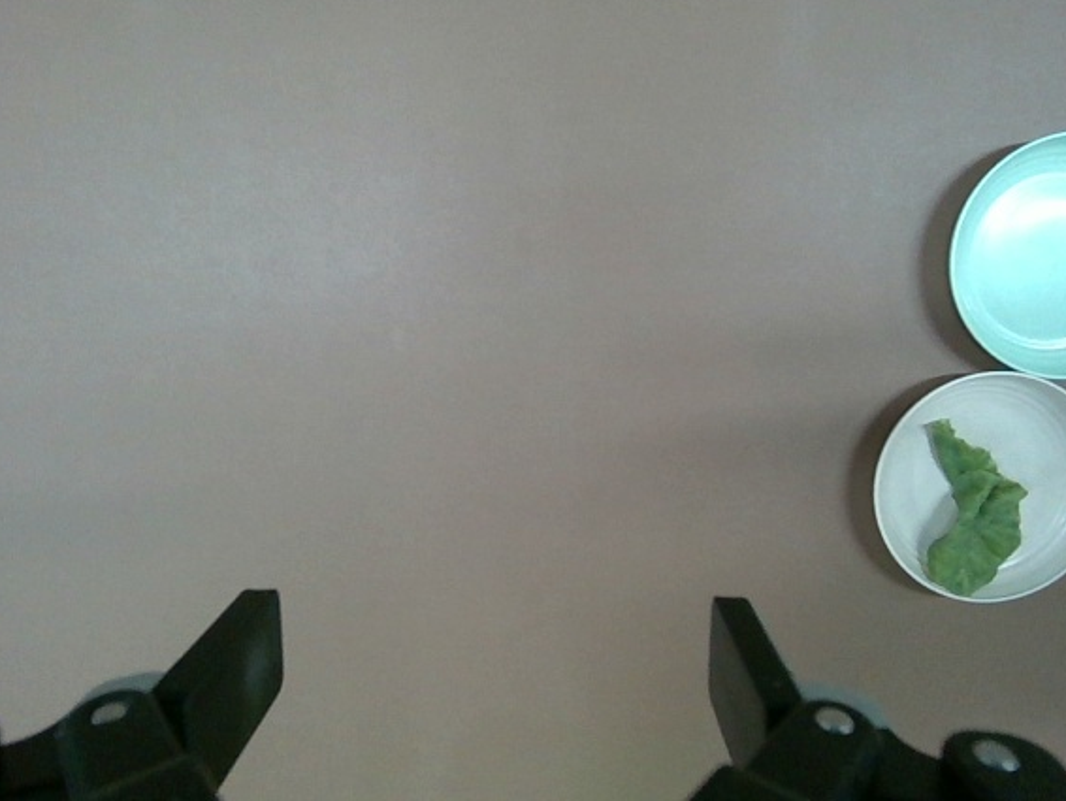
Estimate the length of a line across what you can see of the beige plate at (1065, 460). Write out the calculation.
Real span: about 19.7 cm
Edge pixels: (993, 374), (993, 602)
Span in pixels = 602 - 374 = 228 px
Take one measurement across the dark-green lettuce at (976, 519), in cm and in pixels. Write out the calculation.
Real span: about 12.1 cm
Edge pixels: (976, 447), (976, 588)
Span in pixels = 588 - 447 = 141 px
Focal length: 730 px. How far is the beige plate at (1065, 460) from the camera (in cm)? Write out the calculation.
Distance from the camera = focal length * real span / span in pixels = 730 * 19.7 / 228 = 63.1 cm
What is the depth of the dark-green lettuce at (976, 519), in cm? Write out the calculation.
Distance from the camera = focal length * real span / span in pixels = 730 * 12.1 / 141 = 62.6 cm
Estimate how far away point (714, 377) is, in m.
0.618
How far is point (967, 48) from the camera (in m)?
0.586
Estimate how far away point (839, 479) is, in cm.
62.8
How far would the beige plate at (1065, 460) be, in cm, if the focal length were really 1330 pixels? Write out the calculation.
Distance from the camera = focal length * real span / span in pixels = 1330 * 19.7 / 228 = 114.9 cm
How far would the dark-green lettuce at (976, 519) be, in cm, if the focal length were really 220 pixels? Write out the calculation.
Distance from the camera = focal length * real span / span in pixels = 220 * 12.1 / 141 = 18.9 cm
